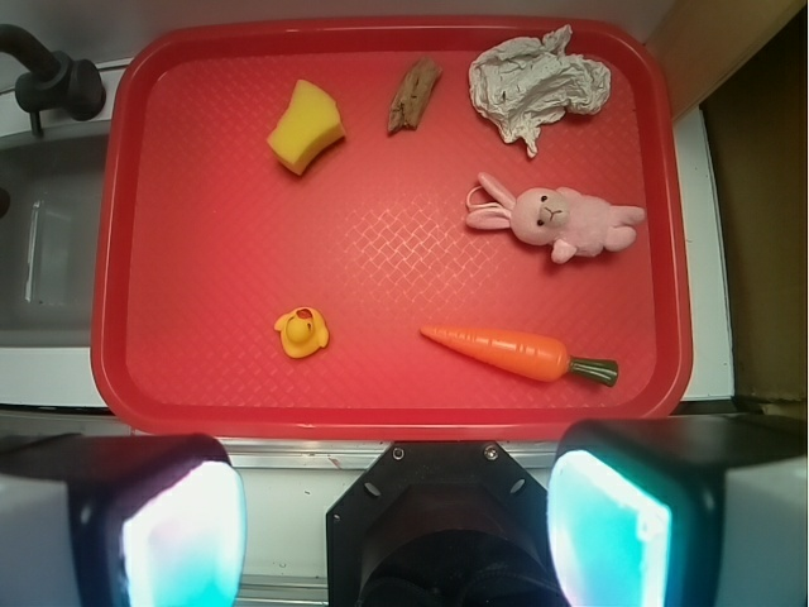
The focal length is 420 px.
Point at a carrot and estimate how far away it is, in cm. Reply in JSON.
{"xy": [512, 353], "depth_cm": 27.0}
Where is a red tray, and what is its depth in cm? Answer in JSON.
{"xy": [216, 318], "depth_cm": 30.2}
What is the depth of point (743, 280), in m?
0.277
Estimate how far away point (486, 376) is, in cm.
29.2
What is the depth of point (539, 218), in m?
0.270
